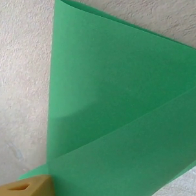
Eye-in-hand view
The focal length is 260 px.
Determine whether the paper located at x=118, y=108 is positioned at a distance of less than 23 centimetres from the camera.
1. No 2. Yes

2. Yes

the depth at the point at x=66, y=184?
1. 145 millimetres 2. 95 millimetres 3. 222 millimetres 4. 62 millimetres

2. 95 millimetres

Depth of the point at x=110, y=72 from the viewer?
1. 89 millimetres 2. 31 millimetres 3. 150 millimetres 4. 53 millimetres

1. 89 millimetres

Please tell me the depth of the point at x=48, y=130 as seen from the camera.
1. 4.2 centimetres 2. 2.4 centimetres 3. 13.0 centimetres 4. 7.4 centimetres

3. 13.0 centimetres

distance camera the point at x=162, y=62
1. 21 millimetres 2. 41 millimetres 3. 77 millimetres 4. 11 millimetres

3. 77 millimetres

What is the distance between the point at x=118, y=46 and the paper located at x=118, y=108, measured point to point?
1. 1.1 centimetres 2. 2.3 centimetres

2. 2.3 centimetres

